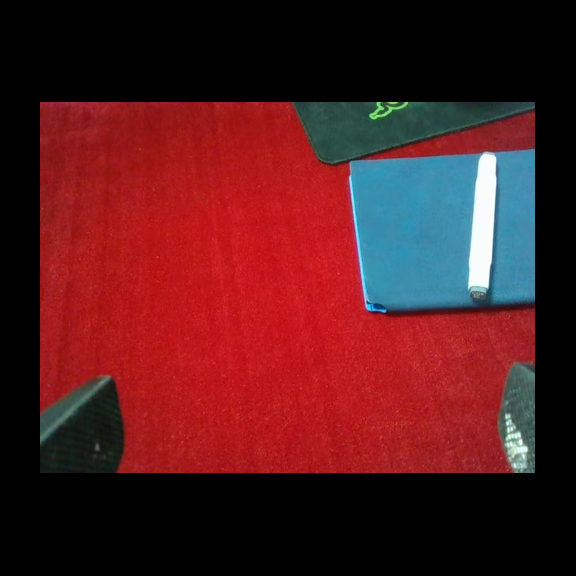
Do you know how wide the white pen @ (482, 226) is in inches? About 0.7 inches across.
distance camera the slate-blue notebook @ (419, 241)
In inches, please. Maybe 15.8 inches.
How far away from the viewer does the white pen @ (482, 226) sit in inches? About 15.7 inches.
